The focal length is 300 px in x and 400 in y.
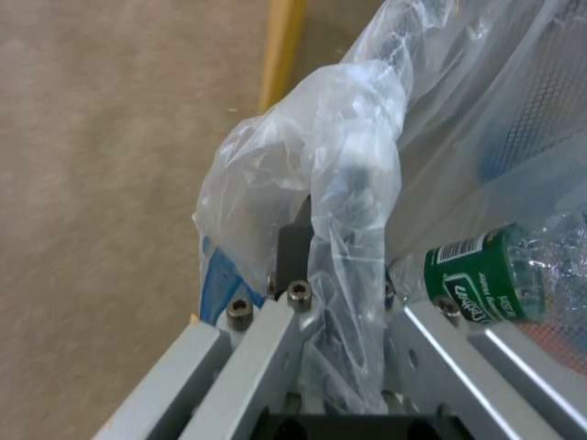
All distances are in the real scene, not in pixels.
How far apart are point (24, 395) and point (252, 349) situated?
1.394 feet

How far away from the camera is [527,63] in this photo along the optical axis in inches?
6.44

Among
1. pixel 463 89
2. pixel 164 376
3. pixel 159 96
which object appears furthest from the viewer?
pixel 159 96

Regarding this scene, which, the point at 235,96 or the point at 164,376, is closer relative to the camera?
the point at 164,376

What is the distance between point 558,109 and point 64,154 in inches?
23.35

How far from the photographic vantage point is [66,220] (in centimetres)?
43.3

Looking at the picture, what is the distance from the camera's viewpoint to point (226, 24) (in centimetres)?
61.5

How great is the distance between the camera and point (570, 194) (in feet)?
0.588

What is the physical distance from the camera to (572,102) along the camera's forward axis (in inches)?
6.49

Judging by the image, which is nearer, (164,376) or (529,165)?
(164,376)

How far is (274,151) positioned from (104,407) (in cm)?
37.5

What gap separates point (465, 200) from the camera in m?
0.214

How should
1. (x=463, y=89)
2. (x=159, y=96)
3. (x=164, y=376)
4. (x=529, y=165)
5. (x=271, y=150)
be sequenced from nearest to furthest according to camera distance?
(x=164, y=376)
(x=271, y=150)
(x=463, y=89)
(x=529, y=165)
(x=159, y=96)

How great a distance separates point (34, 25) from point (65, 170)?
245mm

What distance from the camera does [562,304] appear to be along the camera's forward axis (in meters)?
0.179

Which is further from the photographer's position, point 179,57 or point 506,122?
point 179,57

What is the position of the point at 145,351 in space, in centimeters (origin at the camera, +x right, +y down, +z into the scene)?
(-20.1, 13.1, 40.1)

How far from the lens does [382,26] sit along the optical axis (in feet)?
0.423

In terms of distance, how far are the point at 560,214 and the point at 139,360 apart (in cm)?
44.8

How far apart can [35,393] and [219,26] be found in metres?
0.545

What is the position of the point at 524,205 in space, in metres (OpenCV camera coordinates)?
(0.153, -0.008, 0.197)

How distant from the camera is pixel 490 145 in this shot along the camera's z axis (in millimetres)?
193

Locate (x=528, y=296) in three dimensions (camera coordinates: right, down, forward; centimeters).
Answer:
(14.3, 3.4, 18.1)
